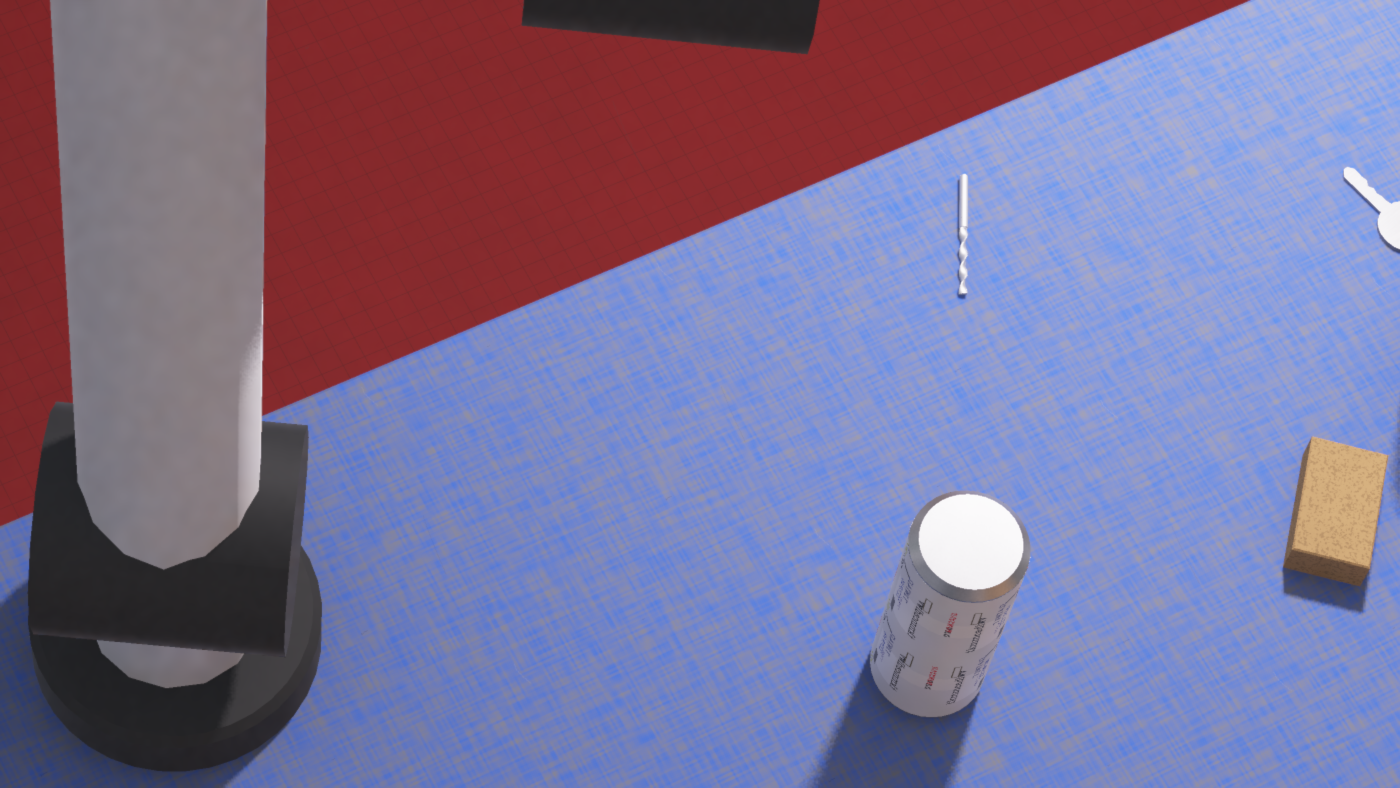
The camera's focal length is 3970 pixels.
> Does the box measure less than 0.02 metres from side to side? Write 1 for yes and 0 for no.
0
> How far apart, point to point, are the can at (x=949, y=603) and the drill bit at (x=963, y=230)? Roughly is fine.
It's about 0.3 metres.
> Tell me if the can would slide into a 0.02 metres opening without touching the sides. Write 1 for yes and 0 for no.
0
